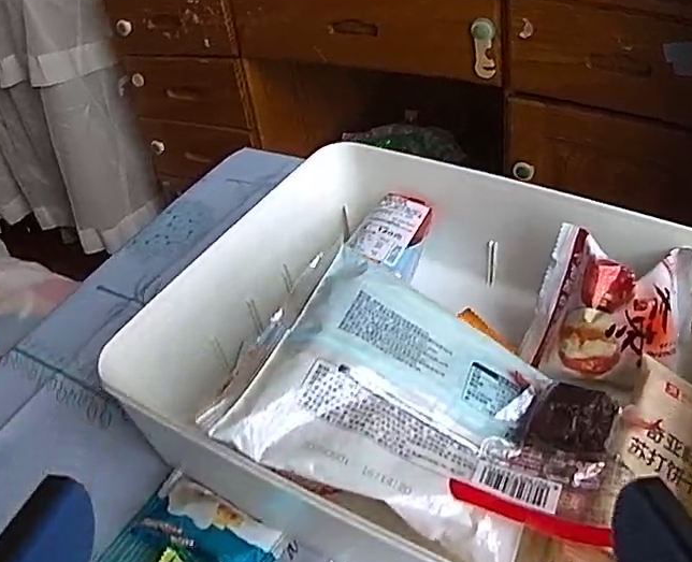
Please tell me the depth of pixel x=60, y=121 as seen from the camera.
134.7 cm
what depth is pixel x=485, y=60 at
88.8 cm
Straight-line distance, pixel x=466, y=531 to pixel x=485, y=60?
77.1 cm
